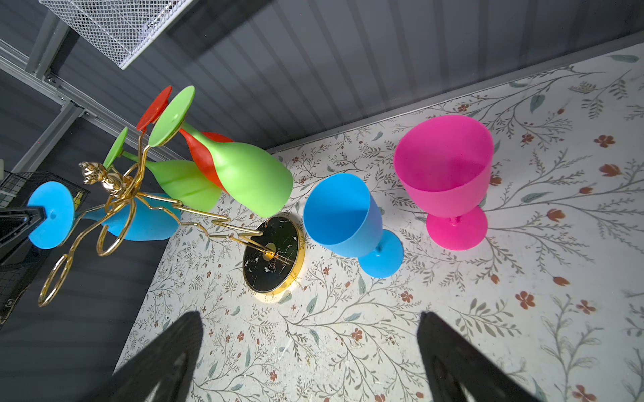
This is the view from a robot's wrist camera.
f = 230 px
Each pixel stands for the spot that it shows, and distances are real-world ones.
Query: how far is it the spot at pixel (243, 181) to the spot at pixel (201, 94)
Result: Just about 16.1 inches.
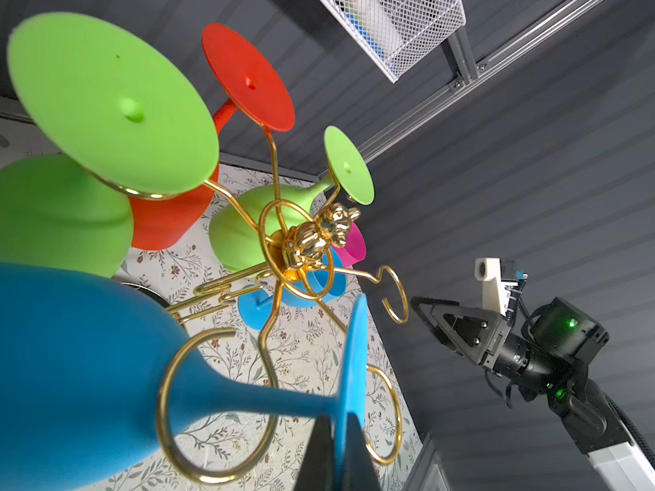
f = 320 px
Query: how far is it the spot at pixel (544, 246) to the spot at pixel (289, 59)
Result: Just about 24.9 inches.
